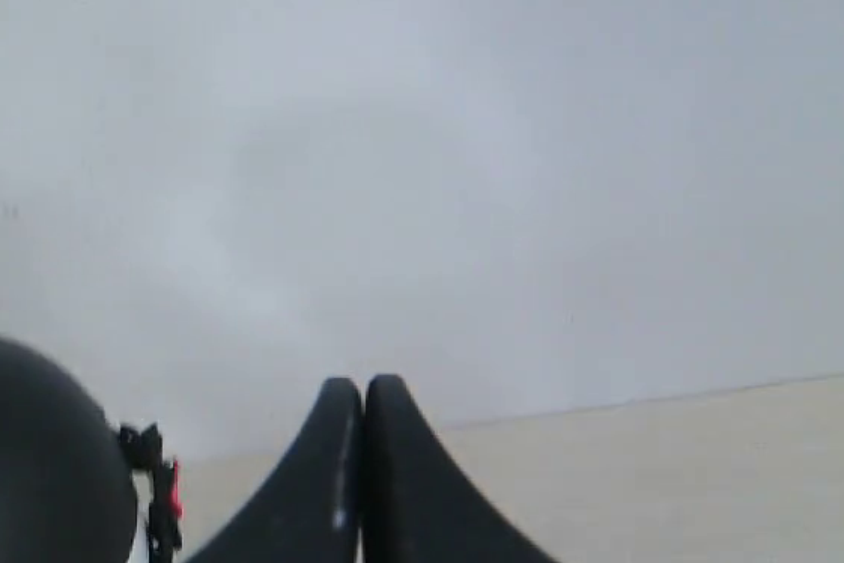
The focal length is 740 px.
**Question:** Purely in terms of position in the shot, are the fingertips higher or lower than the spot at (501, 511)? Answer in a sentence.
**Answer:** The fingertips are higher in the shot.

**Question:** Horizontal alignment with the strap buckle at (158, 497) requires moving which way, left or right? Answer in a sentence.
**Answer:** To line up with the strap buckle at (158, 497), the gripper must shift left.

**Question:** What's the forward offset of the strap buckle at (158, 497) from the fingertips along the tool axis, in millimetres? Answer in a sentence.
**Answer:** The fingertips would draw level with the strap buckle at (158, 497) after a forward move of 220 mm.

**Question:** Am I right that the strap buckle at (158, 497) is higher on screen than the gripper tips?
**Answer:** No.

